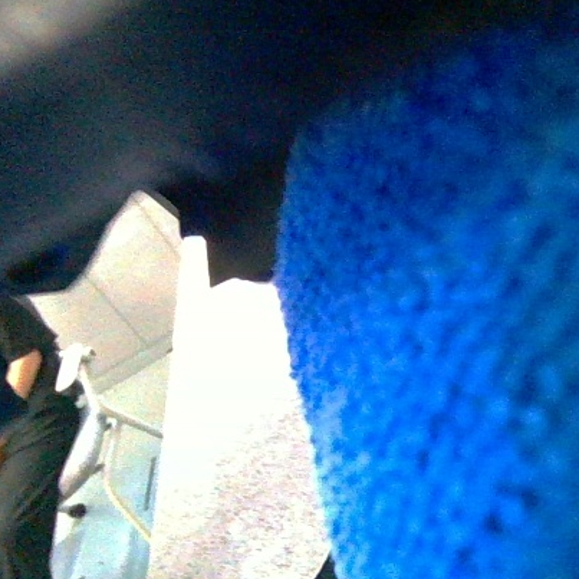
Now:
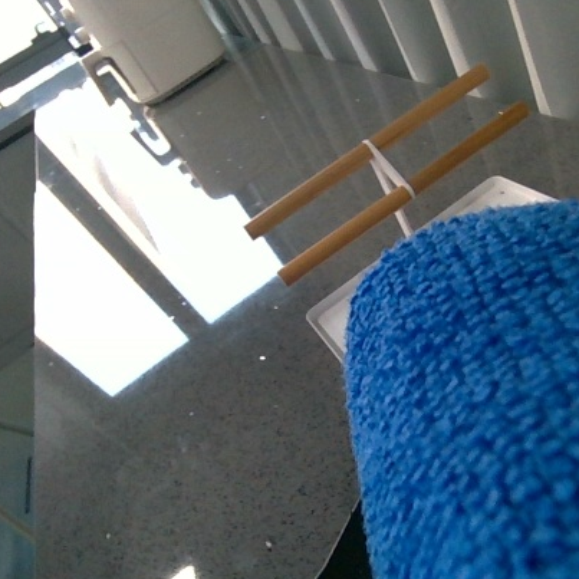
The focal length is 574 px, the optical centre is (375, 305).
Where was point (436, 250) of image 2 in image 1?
moved
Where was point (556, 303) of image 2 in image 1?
moved
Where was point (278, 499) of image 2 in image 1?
out of view
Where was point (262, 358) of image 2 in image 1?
hidden
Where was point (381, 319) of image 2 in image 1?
moved
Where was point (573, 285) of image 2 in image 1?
moved
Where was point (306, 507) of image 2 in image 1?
out of view
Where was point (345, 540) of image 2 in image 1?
on the gripper
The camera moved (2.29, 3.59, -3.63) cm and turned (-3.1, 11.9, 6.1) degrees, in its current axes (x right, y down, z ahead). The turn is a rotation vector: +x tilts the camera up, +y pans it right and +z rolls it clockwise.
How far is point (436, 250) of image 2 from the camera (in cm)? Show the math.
Same point in image 1: it moved, so can't triangulate
Depth by eye ≈ 8.1 cm
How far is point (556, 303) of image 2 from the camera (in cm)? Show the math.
Same point in image 1: it moved, so can't triangulate
Depth by eye ≈ 6.4 cm
